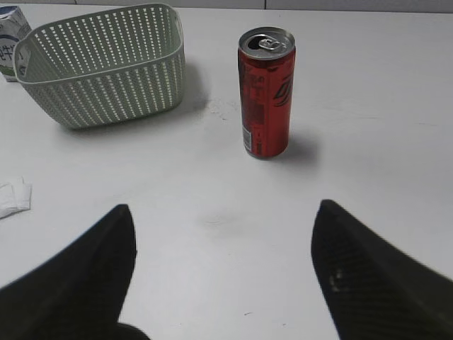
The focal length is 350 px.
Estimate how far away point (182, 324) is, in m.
0.29
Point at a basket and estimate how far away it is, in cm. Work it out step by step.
Pixel: (100, 81)
Opposite edges: (22, 84), (183, 51)
Apparent size = sqrt((183 - 22)**2 + (84 - 51)**2) = 164 px
Actual size ~ 18.1 cm
Depth = focal length * actual size / apparent size = 350 * 18.1 / 164 = 38.6 cm
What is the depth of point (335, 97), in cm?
46.3
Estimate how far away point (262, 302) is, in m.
0.30
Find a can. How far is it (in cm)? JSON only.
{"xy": [266, 51], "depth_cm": 30.6}
